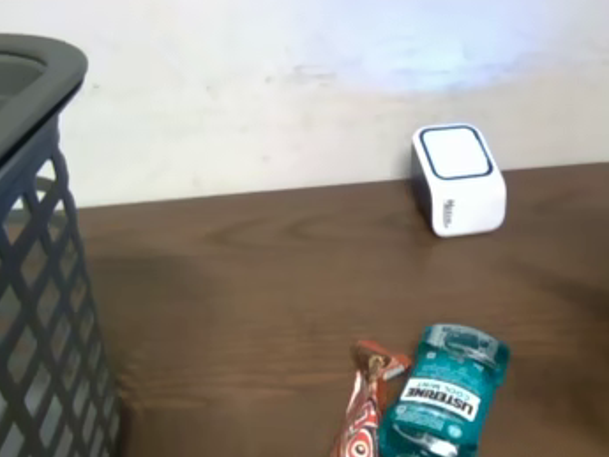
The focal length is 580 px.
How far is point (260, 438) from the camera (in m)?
0.44
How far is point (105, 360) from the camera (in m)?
0.38
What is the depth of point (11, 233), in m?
0.26
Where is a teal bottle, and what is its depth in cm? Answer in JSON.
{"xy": [440, 408], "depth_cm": 41.6}
